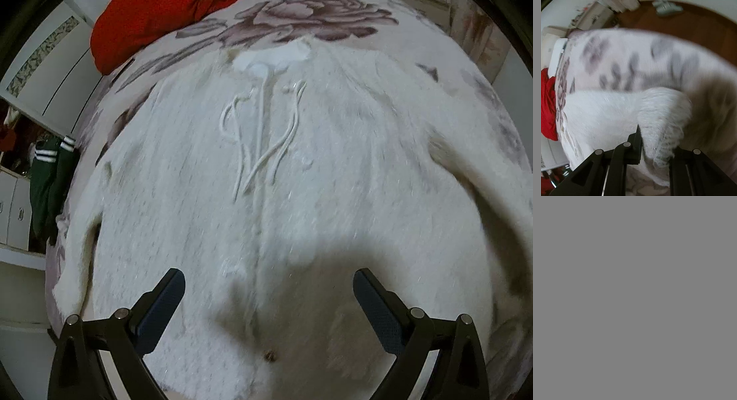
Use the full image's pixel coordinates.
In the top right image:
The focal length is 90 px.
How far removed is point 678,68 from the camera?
11.6cm

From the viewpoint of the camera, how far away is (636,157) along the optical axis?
0.066 metres

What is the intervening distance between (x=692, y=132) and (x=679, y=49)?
0.119 metres

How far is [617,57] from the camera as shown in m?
0.182

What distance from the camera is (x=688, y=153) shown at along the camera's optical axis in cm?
6.2

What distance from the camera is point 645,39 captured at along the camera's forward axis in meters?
0.151

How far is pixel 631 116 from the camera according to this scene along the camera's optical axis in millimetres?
129

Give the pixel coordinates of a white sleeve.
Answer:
[663, 114]

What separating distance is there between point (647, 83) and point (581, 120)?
206 millimetres

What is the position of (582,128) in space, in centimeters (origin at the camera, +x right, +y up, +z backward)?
(-15.7, -8.0, -21.0)

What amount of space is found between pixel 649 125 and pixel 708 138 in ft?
0.245

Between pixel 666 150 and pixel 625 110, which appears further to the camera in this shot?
pixel 625 110

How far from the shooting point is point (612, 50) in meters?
0.195

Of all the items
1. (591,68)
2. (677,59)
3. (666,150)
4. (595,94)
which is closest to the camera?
(666,150)

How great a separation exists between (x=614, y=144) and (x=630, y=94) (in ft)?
0.295

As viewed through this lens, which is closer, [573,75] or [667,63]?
[667,63]

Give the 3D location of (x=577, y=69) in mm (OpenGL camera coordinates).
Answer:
(-264, 121, -318)

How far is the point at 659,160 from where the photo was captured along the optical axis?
6.6cm
